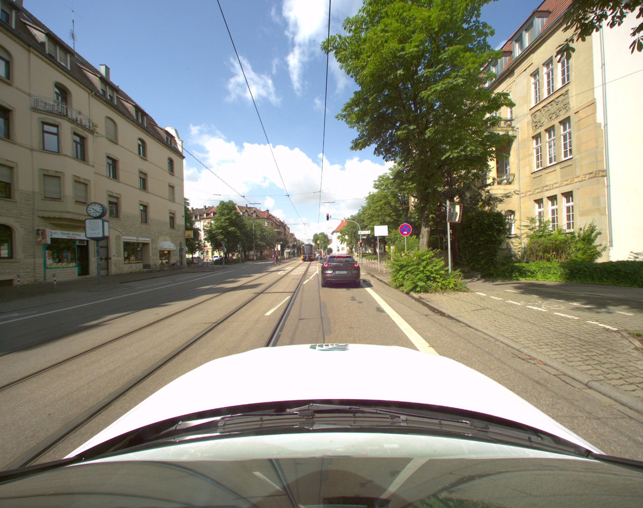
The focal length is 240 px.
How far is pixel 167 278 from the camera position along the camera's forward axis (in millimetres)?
20126

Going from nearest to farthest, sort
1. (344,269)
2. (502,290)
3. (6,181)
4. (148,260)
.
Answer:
(502,290) < (344,269) < (6,181) < (148,260)

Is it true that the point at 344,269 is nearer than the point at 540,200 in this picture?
Yes

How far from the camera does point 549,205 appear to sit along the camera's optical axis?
47.5 ft

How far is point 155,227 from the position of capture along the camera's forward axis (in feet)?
89.3

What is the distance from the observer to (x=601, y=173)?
11892 mm

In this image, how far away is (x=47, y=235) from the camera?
15.5 metres

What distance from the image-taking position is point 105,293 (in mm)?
12752

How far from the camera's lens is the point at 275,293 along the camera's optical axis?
9264 mm

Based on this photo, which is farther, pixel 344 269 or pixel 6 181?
pixel 6 181

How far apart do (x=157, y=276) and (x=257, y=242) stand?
47.9 m

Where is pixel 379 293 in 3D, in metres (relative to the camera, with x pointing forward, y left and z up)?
(9.33, -2.08, -1.56)

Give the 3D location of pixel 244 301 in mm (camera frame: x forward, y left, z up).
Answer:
(7940, 2680, -1601)

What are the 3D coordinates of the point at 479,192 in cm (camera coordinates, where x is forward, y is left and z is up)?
(1531, -979, 376)

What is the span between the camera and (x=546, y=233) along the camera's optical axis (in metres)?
13.7

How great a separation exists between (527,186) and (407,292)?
13.2 metres

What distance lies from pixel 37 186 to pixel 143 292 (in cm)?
1196

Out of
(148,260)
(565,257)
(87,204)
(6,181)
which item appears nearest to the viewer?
(565,257)

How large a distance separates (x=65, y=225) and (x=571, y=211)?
3202cm

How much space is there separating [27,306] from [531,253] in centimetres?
2347

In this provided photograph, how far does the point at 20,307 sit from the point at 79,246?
12.4m

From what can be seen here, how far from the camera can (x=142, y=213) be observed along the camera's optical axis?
84.7 feet

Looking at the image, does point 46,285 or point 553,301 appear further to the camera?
point 46,285
